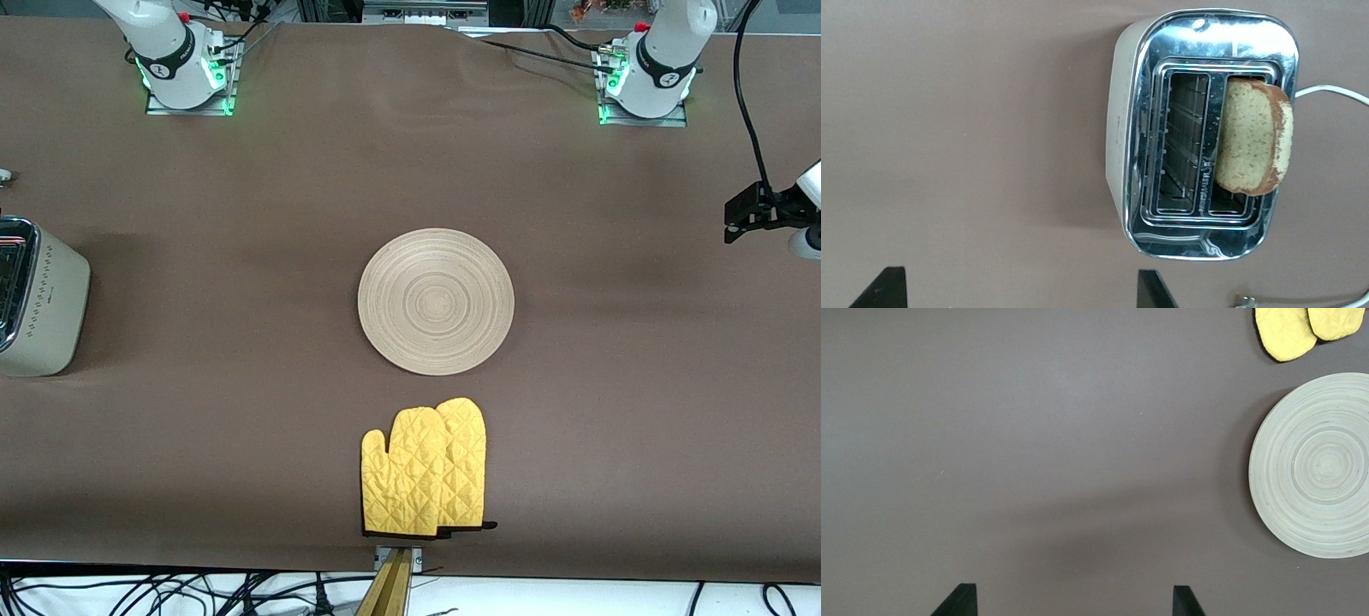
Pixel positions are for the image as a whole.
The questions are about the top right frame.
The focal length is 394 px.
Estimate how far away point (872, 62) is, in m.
0.538
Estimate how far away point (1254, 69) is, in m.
0.356
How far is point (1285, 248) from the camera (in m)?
0.596
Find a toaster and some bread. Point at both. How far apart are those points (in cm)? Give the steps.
Toaster: at (1211, 42), depth ≈ 35.0 cm
Bread: at (1252, 139), depth ≈ 34.8 cm
Gap in the image plane ≈ 9.3 cm
Depth gap = 35.0 - 34.8 = 0.2 cm
Total distance = sqrt(gap in the image plane^2 + depth gap^2) = sqrt(9.3^2 + 0.2^2) = 9.3 cm
